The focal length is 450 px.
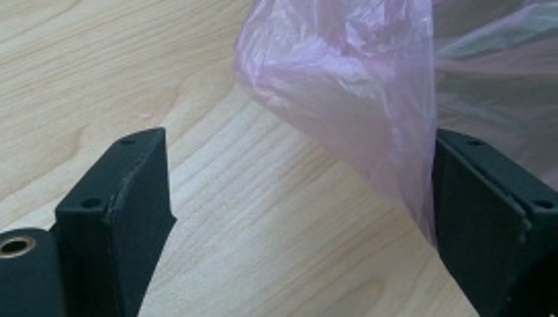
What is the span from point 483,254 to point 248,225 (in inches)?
4.02

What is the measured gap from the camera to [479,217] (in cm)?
8.5

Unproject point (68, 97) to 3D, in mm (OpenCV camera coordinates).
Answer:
(-99, -29, 205)

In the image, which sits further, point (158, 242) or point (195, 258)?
point (195, 258)

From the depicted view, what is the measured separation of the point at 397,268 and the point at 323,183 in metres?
0.046

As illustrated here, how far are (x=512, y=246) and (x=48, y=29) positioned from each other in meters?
0.245

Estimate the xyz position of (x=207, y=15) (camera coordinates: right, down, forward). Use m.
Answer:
(-0.042, -0.085, 0.260)

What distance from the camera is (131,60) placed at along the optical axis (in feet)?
0.744

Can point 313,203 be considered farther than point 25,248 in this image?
Yes

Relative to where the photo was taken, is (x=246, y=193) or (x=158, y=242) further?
(x=246, y=193)

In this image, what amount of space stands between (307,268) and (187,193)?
2.23 inches

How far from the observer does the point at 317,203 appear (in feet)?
0.600

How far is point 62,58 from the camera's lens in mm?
222

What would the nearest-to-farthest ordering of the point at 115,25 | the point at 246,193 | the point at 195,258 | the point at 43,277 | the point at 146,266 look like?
1. the point at 43,277
2. the point at 146,266
3. the point at 195,258
4. the point at 246,193
5. the point at 115,25

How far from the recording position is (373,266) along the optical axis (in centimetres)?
16.8

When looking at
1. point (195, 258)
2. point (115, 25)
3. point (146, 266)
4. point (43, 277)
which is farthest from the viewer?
point (115, 25)

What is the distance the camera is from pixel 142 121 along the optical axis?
0.201 meters

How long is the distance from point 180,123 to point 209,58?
5.0 cm

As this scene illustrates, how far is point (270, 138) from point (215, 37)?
0.079 meters

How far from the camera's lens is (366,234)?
0.579 feet

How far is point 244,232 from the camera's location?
170mm

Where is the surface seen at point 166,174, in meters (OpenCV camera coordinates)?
(-0.029, 0.004, 0.112)

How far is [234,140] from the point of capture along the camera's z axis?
0.200 meters
